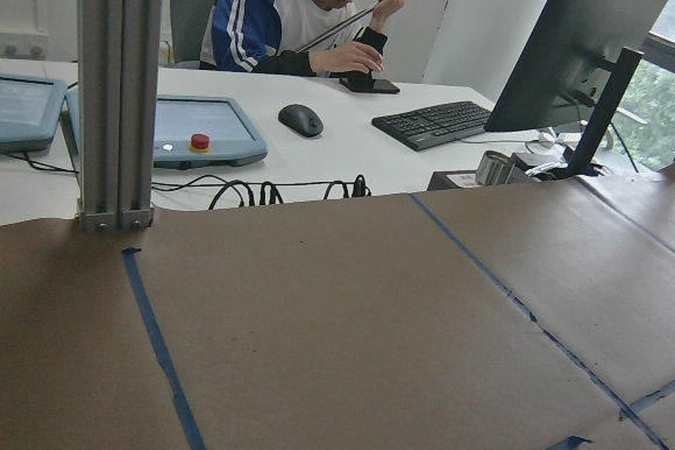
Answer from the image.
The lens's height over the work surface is 0.370m.
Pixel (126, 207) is 0.032m above the work surface.
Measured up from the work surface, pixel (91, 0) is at 0.230m.
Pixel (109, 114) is 0.134m above the work surface.
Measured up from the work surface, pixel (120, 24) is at 0.215m.
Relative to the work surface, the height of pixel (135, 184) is 0.059m.
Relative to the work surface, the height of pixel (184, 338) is 0.000m.
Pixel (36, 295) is 0.000m above the work surface.
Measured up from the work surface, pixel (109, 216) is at 0.024m.
